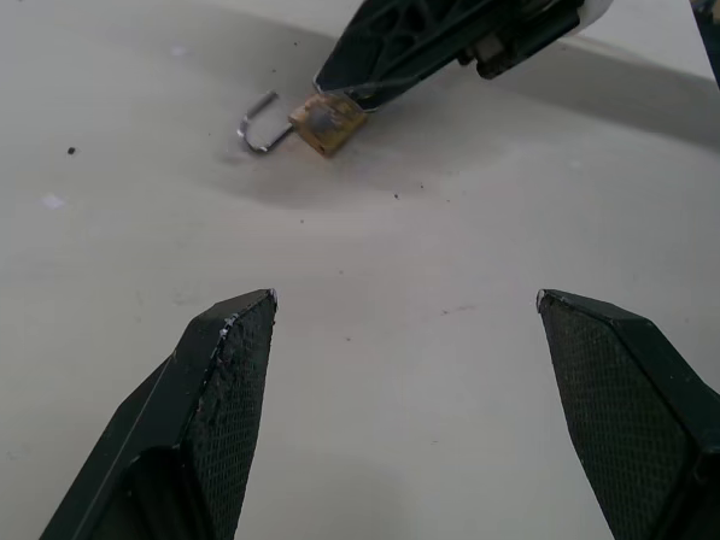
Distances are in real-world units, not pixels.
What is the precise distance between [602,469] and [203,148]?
0.518 feet

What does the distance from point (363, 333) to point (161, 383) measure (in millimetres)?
81

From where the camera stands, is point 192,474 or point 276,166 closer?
point 192,474

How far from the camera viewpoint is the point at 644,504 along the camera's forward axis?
66 mm

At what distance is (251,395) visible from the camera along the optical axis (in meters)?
0.084

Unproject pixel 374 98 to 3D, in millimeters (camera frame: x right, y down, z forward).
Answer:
(6, -69, 189)

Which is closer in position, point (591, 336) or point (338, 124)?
point (591, 336)

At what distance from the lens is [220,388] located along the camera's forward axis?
2.73 inches

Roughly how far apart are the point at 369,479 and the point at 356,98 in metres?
0.142

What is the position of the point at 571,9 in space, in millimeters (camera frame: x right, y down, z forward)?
(70, -87, 156)

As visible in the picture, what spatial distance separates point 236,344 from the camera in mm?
77

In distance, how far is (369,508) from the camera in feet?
0.340

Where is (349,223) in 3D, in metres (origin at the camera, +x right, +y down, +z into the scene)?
(-0.004, -0.016, 0.168)

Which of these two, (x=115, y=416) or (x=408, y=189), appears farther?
(x=408, y=189)

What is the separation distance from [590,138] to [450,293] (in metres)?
0.115

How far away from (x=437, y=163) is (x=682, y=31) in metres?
0.223

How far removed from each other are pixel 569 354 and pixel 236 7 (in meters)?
0.215

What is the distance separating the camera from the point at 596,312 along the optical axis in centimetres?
8.0

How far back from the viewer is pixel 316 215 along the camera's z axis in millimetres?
168

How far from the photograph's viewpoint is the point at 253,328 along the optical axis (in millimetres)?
86

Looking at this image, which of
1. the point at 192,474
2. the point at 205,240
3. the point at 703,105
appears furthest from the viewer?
the point at 703,105

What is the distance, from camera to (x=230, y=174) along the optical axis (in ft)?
0.561

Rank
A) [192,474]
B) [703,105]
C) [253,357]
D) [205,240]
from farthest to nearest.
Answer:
[703,105] > [205,240] > [253,357] > [192,474]
